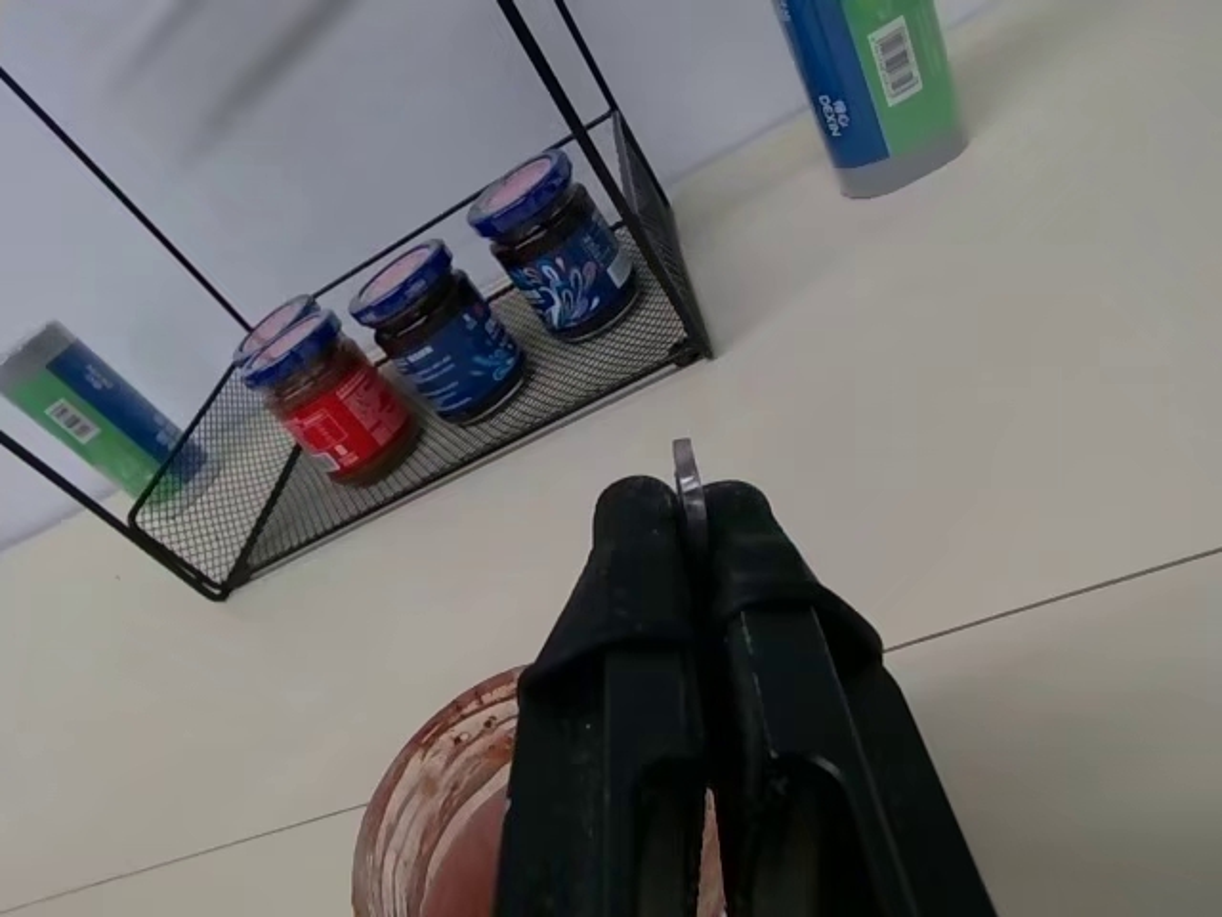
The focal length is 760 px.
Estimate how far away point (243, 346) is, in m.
0.434
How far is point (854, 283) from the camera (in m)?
0.302
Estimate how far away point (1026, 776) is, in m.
0.148
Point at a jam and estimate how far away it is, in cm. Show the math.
Position in the image: (558, 249)
Edge pixels: (508, 174), (605, 327)
Apparent span = sqrt((605 - 508)^2 + (327 - 174)^2) = 181 px
Physical span: about 8.9 cm
Distance from the camera = focal length * physical span / apparent span = 760 * 8.9 / 181 = 37.4 cm
